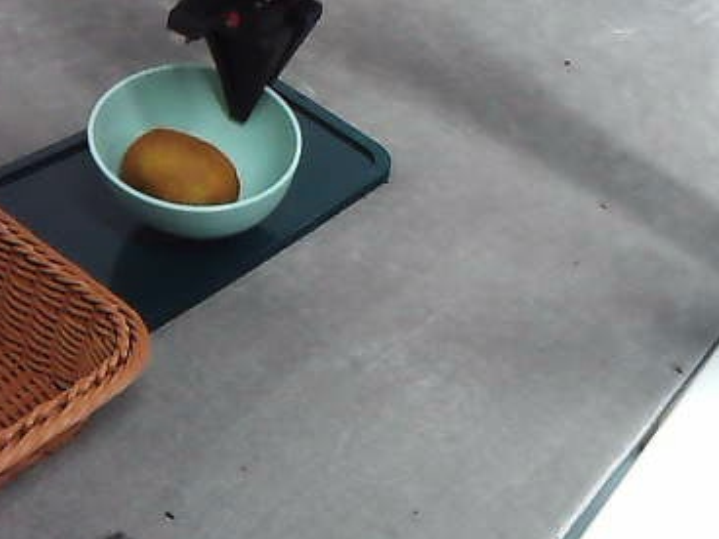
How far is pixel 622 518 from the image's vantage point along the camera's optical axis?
18.19 inches

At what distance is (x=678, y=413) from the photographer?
51.9 cm

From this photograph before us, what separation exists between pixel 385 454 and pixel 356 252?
0.160 m

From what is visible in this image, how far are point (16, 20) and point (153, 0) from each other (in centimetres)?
10.8

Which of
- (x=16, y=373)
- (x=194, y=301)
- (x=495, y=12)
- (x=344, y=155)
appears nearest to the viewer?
(x=16, y=373)

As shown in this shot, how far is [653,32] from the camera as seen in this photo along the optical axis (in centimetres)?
86.5

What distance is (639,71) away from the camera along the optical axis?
2.653 ft

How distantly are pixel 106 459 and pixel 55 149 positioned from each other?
0.818ft

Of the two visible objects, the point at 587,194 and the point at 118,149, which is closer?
the point at 118,149

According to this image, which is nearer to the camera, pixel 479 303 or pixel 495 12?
pixel 479 303

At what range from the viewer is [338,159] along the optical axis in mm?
658

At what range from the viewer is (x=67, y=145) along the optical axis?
629mm

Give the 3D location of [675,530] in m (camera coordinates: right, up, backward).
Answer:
(0.171, -0.142, -0.459)

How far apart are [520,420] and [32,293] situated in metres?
0.269

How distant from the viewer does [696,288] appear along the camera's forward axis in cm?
60.6

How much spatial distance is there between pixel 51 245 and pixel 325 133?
21.3 centimetres

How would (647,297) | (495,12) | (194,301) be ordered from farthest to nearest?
(495,12) → (647,297) → (194,301)

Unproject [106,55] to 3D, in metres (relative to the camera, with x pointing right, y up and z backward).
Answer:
(-0.189, 0.161, -0.722)

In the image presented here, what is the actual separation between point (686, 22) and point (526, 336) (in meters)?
0.497

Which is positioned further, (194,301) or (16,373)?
(194,301)

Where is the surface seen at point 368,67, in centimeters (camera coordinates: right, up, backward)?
(0.9, 16.7, -75.6)

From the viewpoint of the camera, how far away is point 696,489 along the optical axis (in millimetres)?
479

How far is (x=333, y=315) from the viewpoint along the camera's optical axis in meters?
0.551
